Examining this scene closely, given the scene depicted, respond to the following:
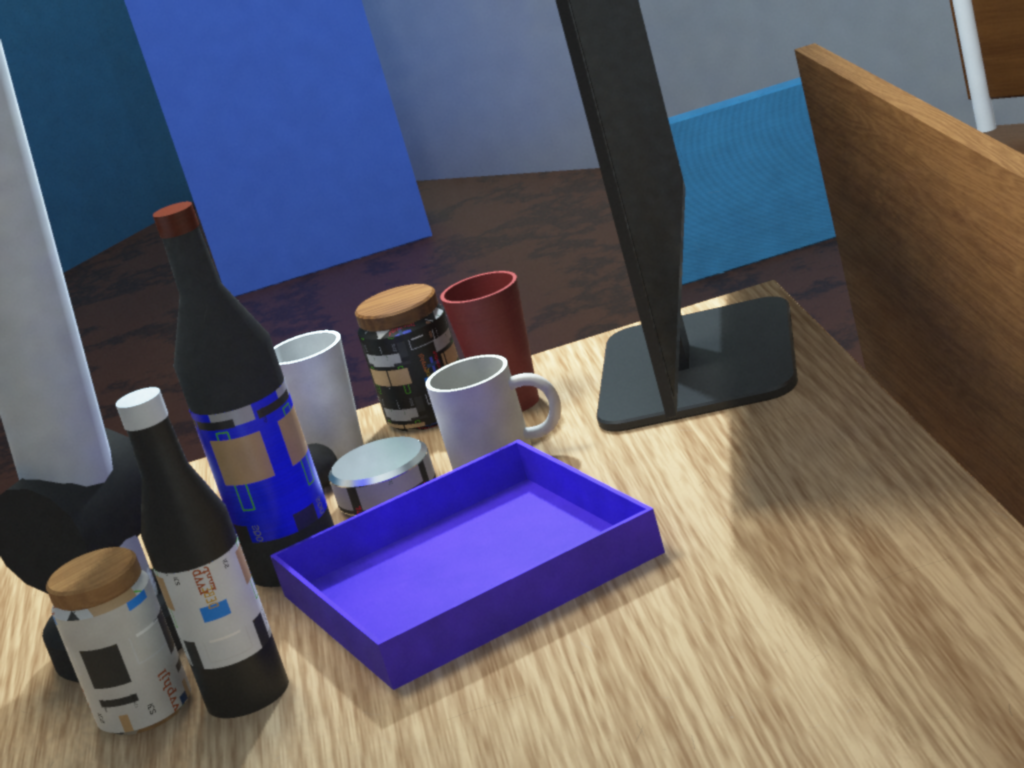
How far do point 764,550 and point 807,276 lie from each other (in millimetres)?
2575

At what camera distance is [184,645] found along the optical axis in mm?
1318

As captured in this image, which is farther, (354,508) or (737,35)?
(737,35)

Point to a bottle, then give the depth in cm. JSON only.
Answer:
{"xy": [201, 569], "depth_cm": 128.4}

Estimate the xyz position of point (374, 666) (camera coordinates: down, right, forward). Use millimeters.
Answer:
(193, -94, 1319)

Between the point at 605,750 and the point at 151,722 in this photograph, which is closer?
the point at 605,750

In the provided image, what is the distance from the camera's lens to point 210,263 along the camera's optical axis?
1440mm

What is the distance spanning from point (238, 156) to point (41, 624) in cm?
326.4

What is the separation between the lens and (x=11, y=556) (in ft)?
4.652

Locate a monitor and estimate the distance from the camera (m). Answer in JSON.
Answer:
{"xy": [651, 239], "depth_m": 1.485}

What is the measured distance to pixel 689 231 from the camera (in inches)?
156.39

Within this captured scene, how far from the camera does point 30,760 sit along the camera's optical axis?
1.348 metres

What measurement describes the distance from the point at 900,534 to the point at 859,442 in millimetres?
160

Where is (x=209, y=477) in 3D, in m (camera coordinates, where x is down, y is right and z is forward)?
(0.085, -0.275, 1.758)

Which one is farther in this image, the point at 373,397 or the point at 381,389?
the point at 373,397

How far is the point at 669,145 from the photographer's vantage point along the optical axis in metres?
1.832

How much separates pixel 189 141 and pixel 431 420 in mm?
3124

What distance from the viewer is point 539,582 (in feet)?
4.377

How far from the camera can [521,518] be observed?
1.488m
